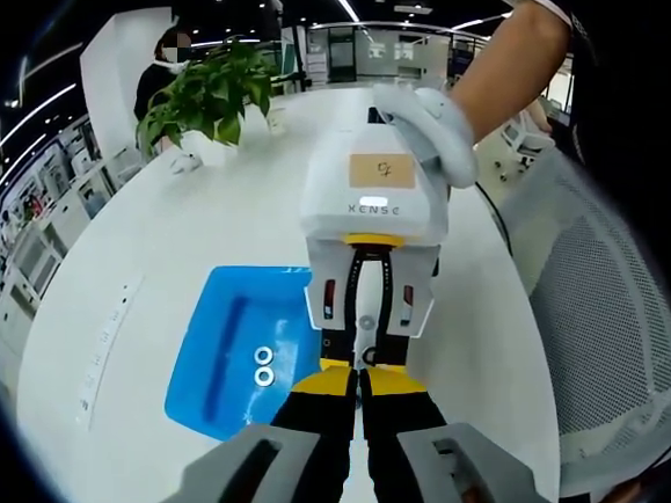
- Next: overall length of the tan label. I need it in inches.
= 1.0
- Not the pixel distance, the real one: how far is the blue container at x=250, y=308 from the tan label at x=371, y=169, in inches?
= 8.9
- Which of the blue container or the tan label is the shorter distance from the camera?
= tan label
